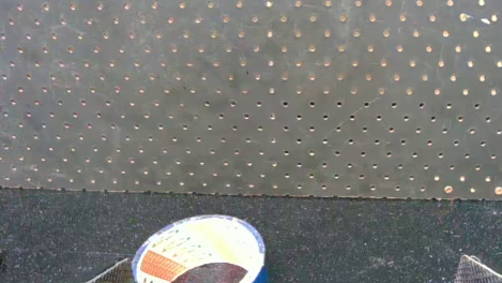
up/down move to align with the tape roll at (198, 269) (tool frame) - down by 15.3cm
the tape roll at (198, 269) forward distance from tips along the gripper's pointing direction - 14.0cm
TCP lateral offset to the pegboard at (412, 77) - right by 10.3cm
